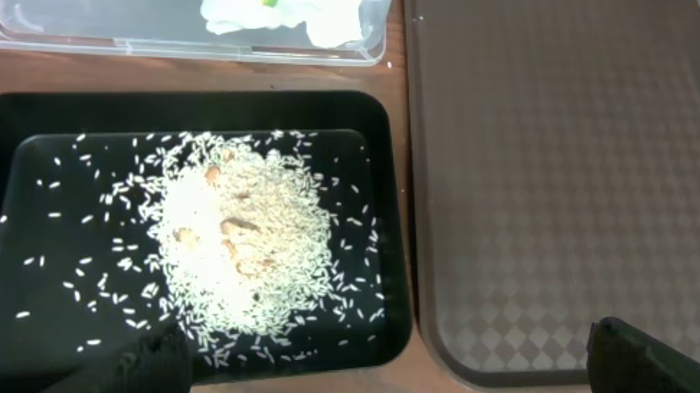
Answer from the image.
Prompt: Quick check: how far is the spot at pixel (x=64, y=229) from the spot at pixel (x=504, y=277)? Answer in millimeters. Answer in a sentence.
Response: As the crow flies, the spot at pixel (x=64, y=229) to the spot at pixel (x=504, y=277) is 304 millimeters.

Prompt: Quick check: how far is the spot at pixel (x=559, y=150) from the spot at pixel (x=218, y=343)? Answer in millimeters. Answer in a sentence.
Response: As the crow flies, the spot at pixel (x=559, y=150) to the spot at pixel (x=218, y=343) is 297 millimeters.

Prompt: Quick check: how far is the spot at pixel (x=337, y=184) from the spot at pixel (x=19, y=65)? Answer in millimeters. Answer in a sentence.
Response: As the crow flies, the spot at pixel (x=337, y=184) to the spot at pixel (x=19, y=65) is 259 millimeters.

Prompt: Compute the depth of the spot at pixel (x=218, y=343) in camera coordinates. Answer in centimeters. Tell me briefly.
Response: The spot at pixel (x=218, y=343) sits 30.5 centimeters from the camera.

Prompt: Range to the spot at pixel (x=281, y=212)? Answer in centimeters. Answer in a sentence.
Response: Along the camera's viewing axis, the spot at pixel (x=281, y=212) is 33.4 centimeters out.

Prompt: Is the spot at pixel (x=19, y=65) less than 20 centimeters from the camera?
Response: nope

